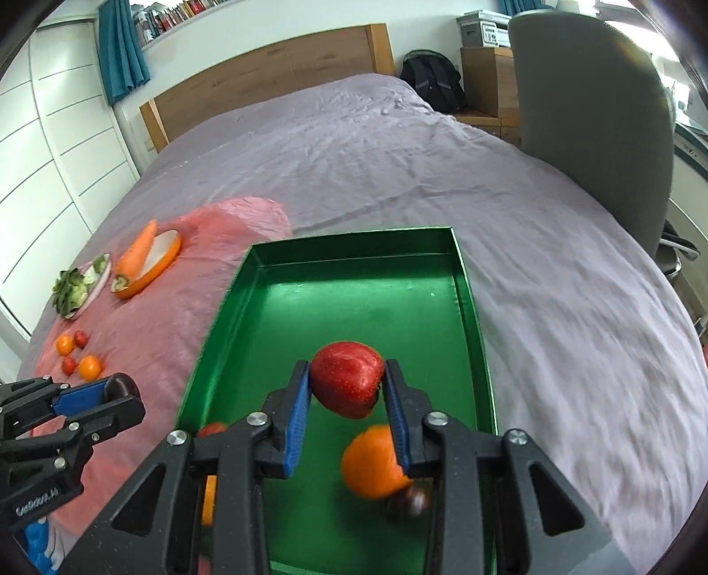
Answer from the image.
[request] how wide would u say the red fruit at <345, 370> is
[reply] 1.1 inches.
[request] Find which of the red fruit at <345, 370> and the green tray lies farther from the camera.
[reply] The green tray.
